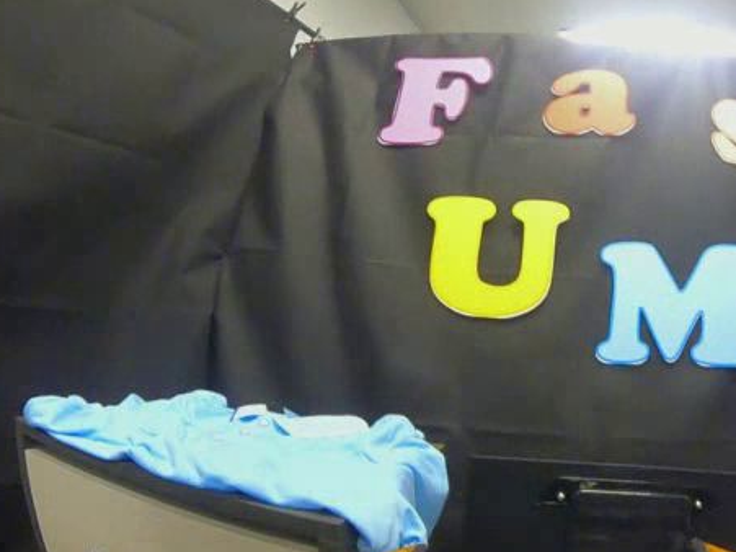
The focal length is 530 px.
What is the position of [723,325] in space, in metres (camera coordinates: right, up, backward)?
(0.727, -0.106, -0.923)

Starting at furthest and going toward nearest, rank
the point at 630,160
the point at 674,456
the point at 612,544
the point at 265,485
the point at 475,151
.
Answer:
the point at 475,151
the point at 630,160
the point at 674,456
the point at 612,544
the point at 265,485

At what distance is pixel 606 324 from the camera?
1.04m

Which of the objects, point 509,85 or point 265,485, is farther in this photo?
point 509,85

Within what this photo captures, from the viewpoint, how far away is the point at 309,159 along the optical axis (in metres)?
1.35

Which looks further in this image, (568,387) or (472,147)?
(472,147)

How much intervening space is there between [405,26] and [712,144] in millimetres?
2159

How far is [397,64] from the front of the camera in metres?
1.42

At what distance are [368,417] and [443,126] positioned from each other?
2.731ft

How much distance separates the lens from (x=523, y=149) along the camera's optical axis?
1251 millimetres

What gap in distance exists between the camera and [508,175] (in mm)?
1243

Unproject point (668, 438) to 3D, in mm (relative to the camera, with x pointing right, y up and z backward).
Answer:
(594, -379, -909)

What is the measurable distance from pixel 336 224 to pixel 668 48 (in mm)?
1047

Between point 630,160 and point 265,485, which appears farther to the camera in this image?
point 630,160

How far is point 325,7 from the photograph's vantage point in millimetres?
1975

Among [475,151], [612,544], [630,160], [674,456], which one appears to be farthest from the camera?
[475,151]

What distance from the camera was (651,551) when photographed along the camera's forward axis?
17.57 inches

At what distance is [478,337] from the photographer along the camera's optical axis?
3.755 feet

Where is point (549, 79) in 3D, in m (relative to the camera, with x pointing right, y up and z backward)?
(0.431, 0.614, -1.286)

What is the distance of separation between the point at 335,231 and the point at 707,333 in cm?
89.2

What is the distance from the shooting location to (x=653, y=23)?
7.360 ft

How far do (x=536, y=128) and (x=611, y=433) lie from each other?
862 millimetres

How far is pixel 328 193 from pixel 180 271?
0.42 meters
